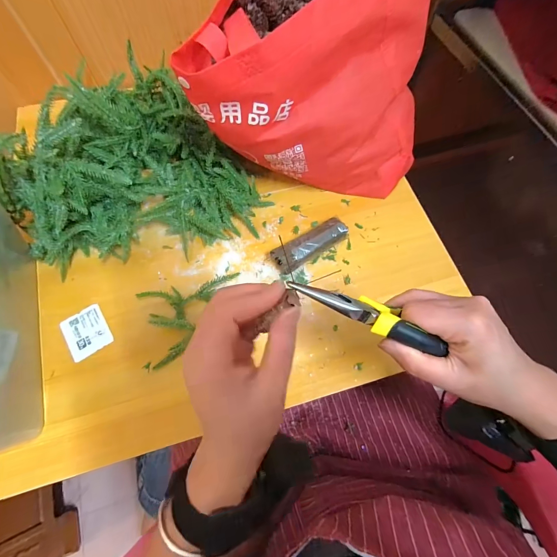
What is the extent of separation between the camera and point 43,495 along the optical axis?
64.0 cm

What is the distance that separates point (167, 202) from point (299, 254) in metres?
0.192

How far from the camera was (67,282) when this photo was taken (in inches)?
16.17

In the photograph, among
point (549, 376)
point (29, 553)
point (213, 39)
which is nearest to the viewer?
point (549, 376)

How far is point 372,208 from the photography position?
1.511ft

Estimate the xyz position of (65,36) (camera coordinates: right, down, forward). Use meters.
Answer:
(-0.336, -0.381, 0.467)

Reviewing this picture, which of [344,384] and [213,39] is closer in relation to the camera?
[213,39]

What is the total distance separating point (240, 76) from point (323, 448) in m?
0.447

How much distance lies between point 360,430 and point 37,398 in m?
0.396

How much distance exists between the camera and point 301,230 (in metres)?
0.444

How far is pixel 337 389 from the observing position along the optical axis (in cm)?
36.2

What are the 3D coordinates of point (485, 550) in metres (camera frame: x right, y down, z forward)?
(0.137, 0.180, 0.205)

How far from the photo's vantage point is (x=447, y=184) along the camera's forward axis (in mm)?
734

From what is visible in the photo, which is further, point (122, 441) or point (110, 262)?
point (110, 262)

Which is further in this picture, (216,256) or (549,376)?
(216,256)

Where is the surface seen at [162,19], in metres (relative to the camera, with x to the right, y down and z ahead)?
(-0.191, -0.424, 0.485)

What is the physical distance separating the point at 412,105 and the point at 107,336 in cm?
51.7

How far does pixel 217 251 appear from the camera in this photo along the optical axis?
1.403 feet

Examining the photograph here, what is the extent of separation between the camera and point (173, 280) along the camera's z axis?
1.331 ft

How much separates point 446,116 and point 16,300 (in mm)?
858

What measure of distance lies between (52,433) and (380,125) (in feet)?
1.799

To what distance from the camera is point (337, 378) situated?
366 millimetres

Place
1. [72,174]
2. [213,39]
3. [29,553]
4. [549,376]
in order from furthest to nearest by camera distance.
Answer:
[29,553], [72,174], [213,39], [549,376]
